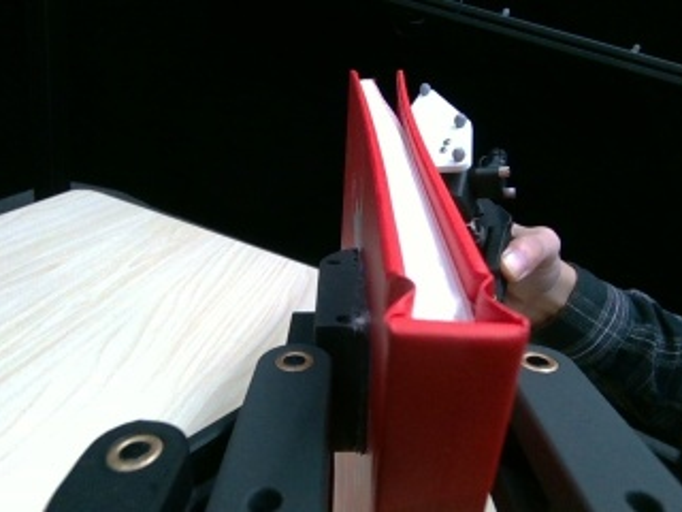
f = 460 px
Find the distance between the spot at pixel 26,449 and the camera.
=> Close to 11.7 inches.
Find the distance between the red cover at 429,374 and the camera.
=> Close to 2.1 inches.
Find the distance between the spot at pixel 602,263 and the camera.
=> Close to 47.4 inches.
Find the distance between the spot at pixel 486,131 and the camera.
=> Close to 46.7 inches.
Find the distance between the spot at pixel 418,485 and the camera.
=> Close to 2.4 inches.
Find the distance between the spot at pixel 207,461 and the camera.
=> Close to 2.5 inches.
